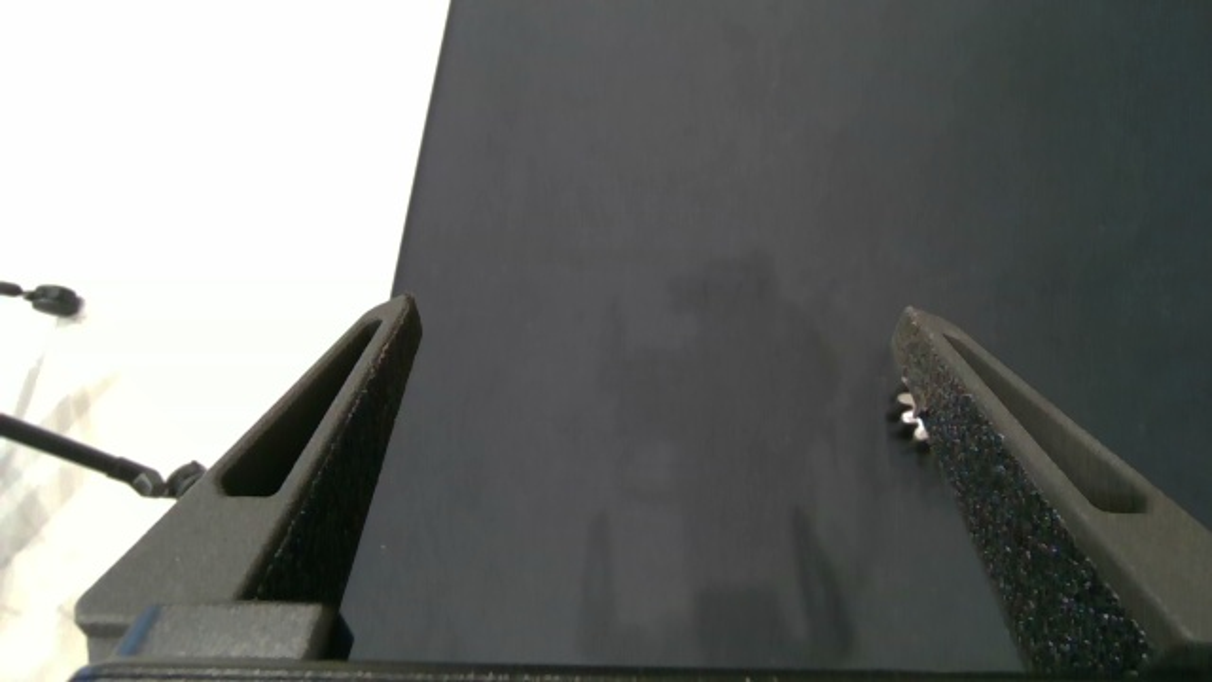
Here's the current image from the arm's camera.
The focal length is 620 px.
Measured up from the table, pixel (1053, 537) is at 25 cm.
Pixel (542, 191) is 0 cm above the table.
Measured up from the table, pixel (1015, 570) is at 24 cm.
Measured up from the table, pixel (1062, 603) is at 25 cm.
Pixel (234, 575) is 28 cm above the table.
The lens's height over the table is 35 cm.
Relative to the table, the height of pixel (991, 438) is 24 cm.
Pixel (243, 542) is 28 cm above the table.
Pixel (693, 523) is 0 cm above the table.
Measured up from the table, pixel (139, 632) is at 29 cm.
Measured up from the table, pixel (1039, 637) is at 25 cm.
